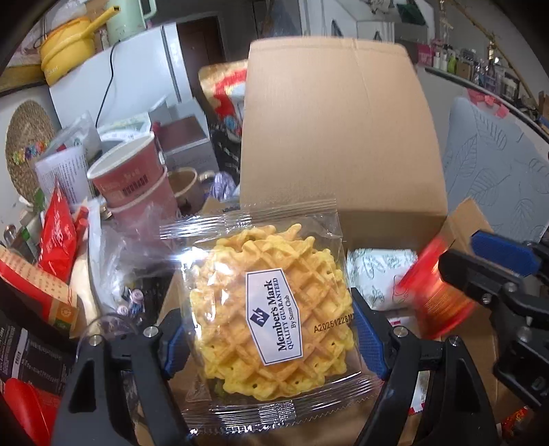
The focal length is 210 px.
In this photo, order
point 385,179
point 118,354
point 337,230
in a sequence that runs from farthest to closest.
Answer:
point 385,179
point 337,230
point 118,354

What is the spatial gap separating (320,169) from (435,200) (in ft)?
0.432

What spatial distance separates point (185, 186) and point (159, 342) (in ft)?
0.940

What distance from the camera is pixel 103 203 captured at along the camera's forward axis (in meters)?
0.164

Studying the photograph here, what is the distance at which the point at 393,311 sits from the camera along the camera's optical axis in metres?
0.180

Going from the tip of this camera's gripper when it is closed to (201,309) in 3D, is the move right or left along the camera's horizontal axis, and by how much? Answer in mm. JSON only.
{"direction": "left", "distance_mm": 31}

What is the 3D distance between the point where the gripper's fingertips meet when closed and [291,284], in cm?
4.1

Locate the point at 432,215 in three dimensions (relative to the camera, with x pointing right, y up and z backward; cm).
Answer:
(17.0, 1.8, -17.8)

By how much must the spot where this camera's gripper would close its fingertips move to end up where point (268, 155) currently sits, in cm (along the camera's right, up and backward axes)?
(-0.5, 11.1, -7.1)

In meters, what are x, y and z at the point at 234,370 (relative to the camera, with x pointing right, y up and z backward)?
(-0.016, -0.057, -0.072)

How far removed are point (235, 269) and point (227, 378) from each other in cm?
4.9

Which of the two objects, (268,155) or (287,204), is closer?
(287,204)

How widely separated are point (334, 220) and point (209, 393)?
0.381 feet

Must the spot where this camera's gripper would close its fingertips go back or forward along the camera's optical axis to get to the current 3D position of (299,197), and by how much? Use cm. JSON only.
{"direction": "forward", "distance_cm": 6.8}

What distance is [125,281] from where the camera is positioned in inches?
5.50

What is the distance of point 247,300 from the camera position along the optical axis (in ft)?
0.279

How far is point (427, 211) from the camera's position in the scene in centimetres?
17.8

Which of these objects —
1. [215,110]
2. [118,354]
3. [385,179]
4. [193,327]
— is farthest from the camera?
[215,110]

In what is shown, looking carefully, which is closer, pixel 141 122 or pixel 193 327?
pixel 193 327

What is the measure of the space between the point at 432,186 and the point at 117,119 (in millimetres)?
843

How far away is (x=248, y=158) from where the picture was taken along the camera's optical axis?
0.669ft

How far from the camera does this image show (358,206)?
0.624ft

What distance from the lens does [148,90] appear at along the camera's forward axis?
496 millimetres

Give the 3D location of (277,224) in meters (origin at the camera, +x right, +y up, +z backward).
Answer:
(0.002, 0.004, -0.118)

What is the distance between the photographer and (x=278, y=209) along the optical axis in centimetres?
12.2

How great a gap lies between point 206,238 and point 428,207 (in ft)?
0.697
